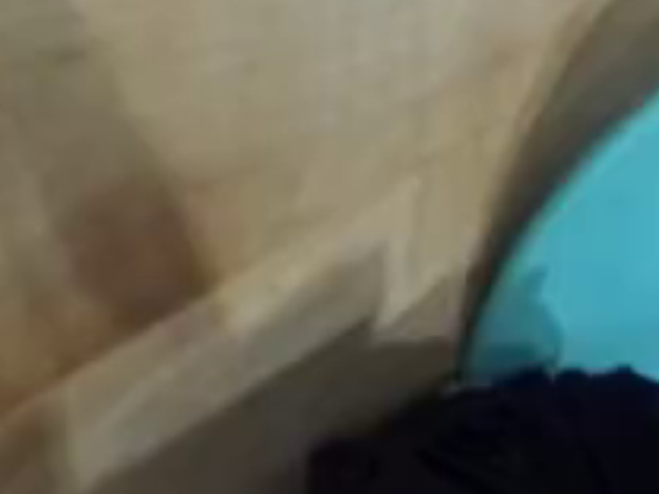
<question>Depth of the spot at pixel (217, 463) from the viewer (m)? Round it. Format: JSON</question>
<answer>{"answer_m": 0.18}</answer>
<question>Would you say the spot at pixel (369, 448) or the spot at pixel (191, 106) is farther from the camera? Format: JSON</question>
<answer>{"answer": "spot at pixel (369, 448)"}</answer>
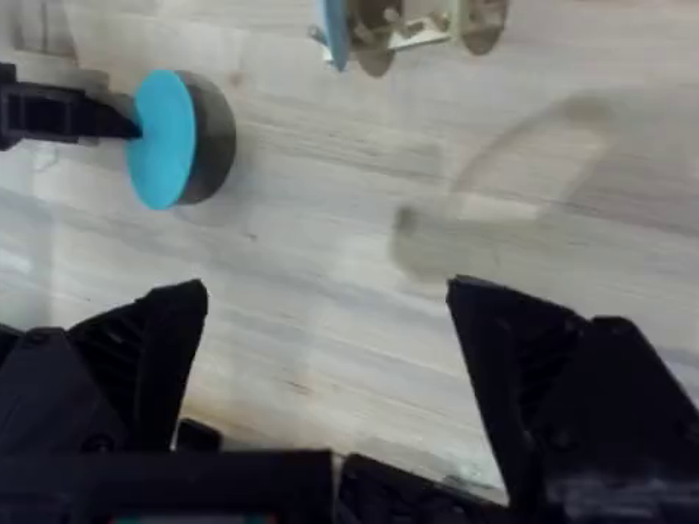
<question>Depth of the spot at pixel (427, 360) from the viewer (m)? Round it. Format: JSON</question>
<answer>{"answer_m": 0.44}</answer>
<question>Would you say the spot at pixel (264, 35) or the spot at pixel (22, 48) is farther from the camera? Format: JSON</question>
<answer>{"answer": "spot at pixel (22, 48)"}</answer>
